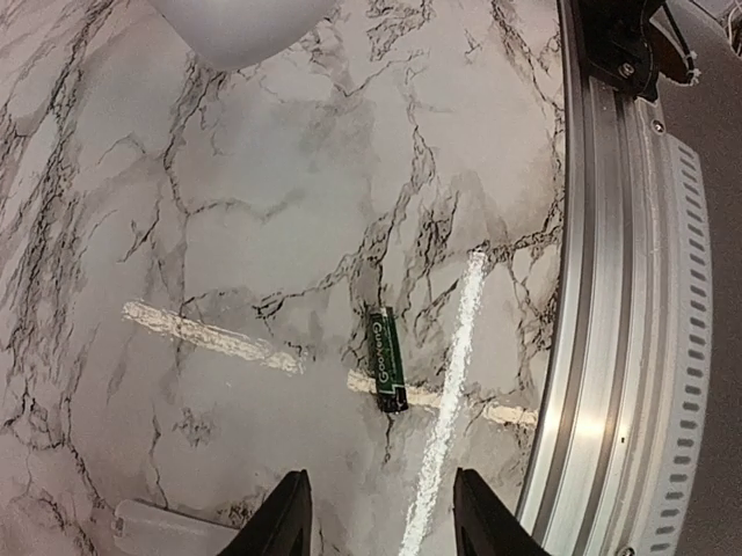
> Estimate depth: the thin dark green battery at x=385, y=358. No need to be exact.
0.15 m from the camera.
